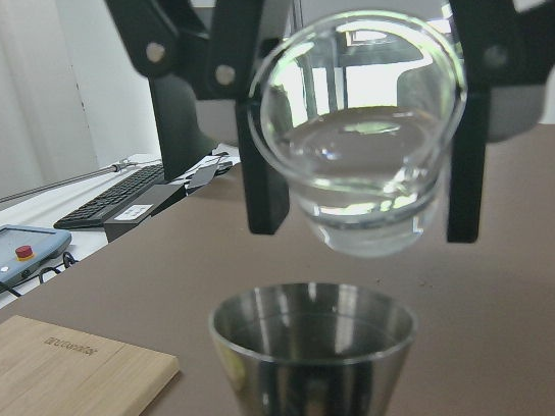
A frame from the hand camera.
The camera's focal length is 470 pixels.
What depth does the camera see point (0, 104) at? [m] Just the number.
2.310

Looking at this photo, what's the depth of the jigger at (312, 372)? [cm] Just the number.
13.5

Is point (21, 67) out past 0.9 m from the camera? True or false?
True

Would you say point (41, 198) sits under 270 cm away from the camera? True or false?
True

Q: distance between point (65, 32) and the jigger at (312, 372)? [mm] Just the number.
2369

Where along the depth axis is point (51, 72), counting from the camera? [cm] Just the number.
222.4

